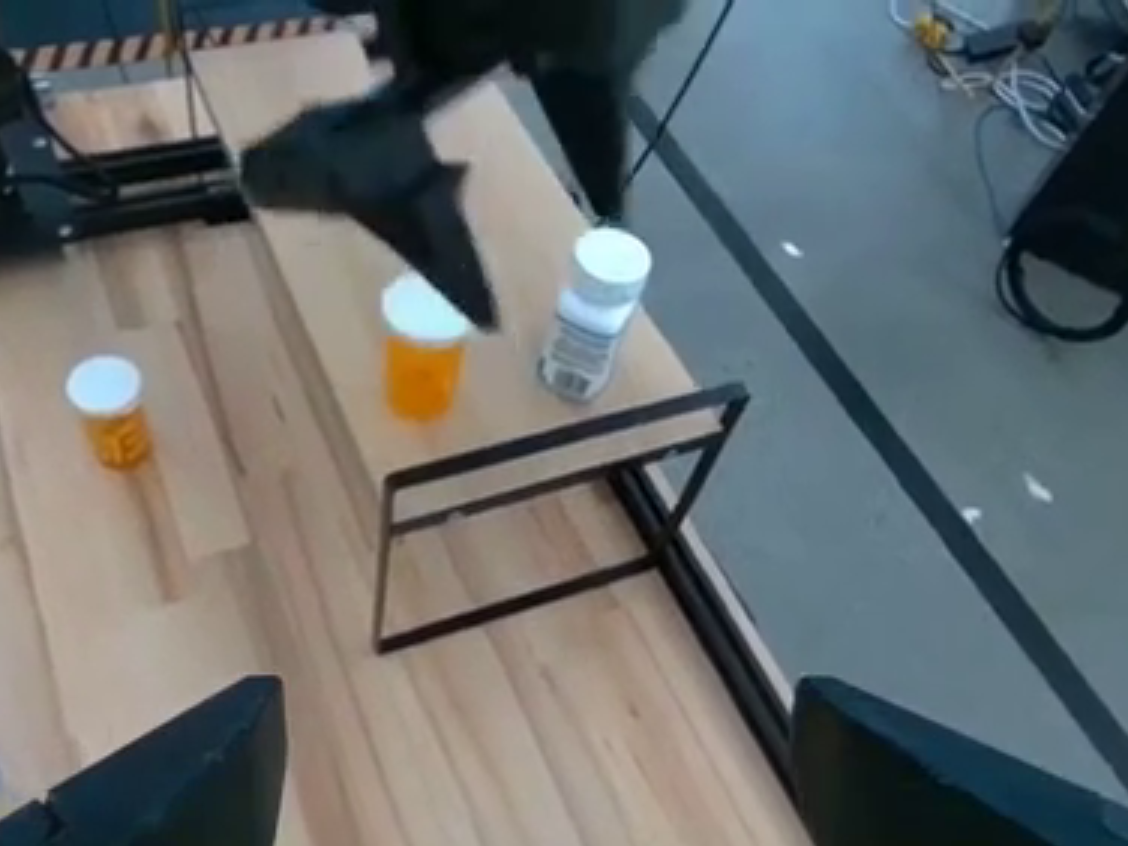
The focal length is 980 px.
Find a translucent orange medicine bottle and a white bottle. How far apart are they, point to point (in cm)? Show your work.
Translucent orange medicine bottle: pixel (427, 331), depth ≈ 46.5 cm
White bottle: pixel (601, 295), depth ≈ 47.7 cm
Offset in the image plane ≈ 8.7 cm
Depth offset = 47.7 - 46.5 = 1.2 cm
Straight-line distance = √(offset in the image plane² + depth offset²) = √(8.7² + 1.2²) = 8.8 cm
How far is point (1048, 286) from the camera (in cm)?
217.3
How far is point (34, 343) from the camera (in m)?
0.701
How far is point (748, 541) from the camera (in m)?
1.729
